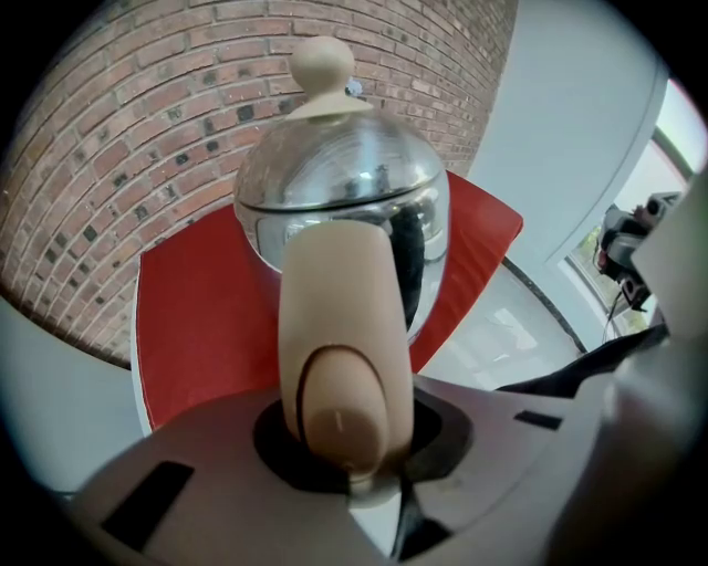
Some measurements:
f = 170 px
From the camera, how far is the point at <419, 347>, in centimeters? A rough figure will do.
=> 22 centimeters or so.
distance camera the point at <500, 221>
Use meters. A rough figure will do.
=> 0.42 meters, roughly.
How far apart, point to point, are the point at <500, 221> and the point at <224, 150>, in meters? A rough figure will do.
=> That's roughly 0.84 meters.
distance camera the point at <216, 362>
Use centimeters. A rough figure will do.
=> 19 centimeters from the camera.
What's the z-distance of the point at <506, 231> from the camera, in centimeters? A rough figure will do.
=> Approximately 39 centimeters.
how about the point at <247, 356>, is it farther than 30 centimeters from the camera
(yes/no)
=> no
